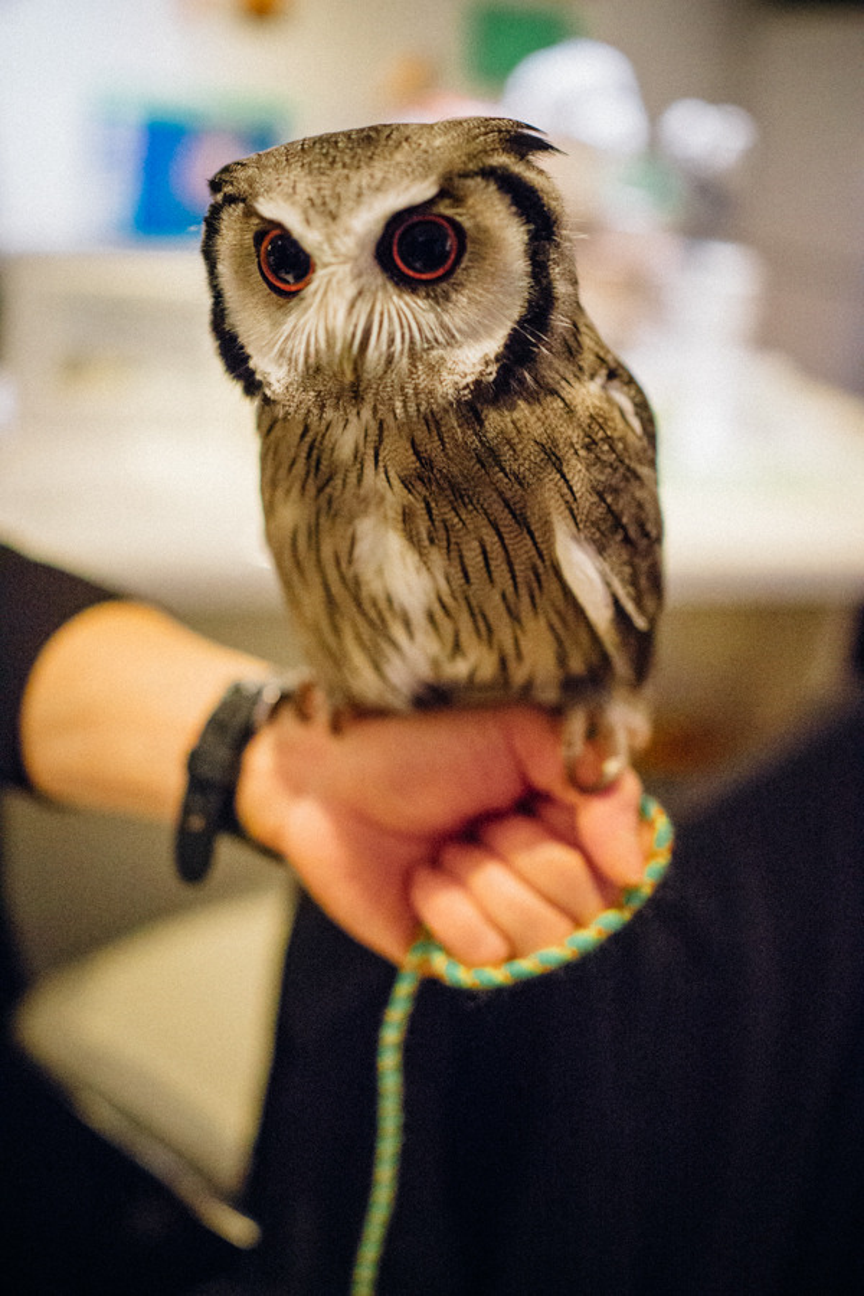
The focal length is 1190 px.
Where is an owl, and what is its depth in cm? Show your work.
Pixel: (439, 429)
Edges: (330, 136), (578, 781)
Size in pixels = sqrt((578 - 330)**2 + (781 - 136)**2) = 691 px
Real size ~ 17.0 cm
Distance = focal length * real size / size in pixels = 1190 * 17.0 / 691 = 29.3 cm
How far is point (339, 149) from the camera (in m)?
0.246
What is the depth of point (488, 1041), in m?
0.362
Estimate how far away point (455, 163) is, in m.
0.252
